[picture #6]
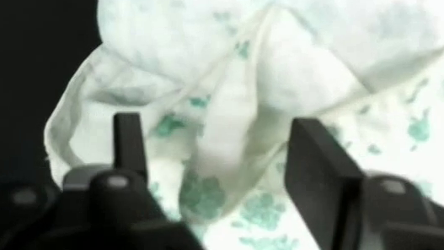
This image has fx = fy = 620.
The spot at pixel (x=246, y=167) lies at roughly 20 cm from the camera.
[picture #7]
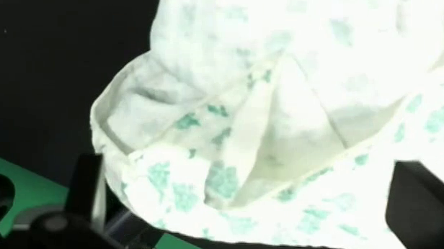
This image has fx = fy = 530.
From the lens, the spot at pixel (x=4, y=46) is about 41 cm away.
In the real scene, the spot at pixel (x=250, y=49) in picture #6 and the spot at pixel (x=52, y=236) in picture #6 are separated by 9 cm, point to point.
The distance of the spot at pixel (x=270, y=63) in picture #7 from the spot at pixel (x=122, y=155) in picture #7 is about 8 cm.
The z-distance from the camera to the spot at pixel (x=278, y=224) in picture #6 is 21 cm.
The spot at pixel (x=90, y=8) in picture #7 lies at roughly 39 cm from the camera.
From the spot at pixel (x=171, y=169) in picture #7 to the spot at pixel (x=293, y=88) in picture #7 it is 6 cm.
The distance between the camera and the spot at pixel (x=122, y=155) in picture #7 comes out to 23 cm.
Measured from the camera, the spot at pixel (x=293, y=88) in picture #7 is 22 cm away.
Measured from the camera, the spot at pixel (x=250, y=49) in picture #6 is 18 cm away.
